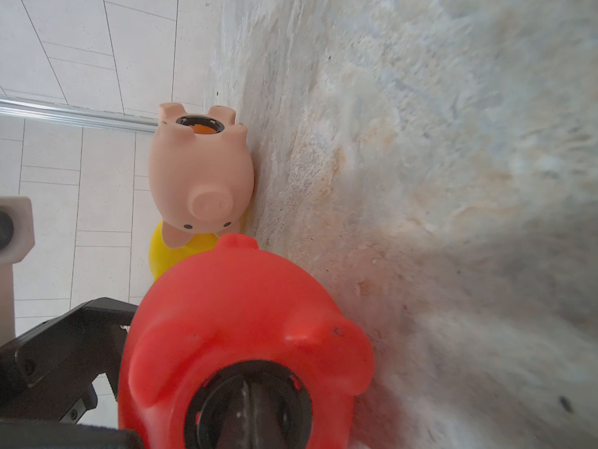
Is it pixel [95, 162] or pixel [280, 9] that's farther from the camera? Tell me briefly.

Comparing pixel [280, 9] and pixel [95, 162], the more distant object is pixel [95, 162].

From the camera, how far is pixel [474, 74]? Tell me briefly.

From where the picture was taken, pixel [474, 74] is about 0.095 meters away.

How much more remote from the camera is pixel [379, 315] than pixel [318, 333]? Tell me briefly.

From the camera, pixel [379, 315] is more distant than pixel [318, 333] by 0.039 meters.

Determine whether pixel [477, 375] is positioned at a distance of less than 0.05 meters from the camera.

nope

Quick one: depth of pixel [578, 114]? Tell me briefly.

From the viewpoint of this photo, pixel [578, 114] is 0.076 meters away.

Work out how far pixel [95, 162] is from pixel [379, 315]. Tell me briefly.

Measured in 3D, the distance from pixel [95, 162] to pixel [379, 315] is 0.834 meters.

Find the real distance, not the image one, between pixel [318, 333] and pixel [578, 114]. Tell me briefly.

The segment joining pixel [318, 333] and pixel [578, 114] has a length of 0.077 meters.

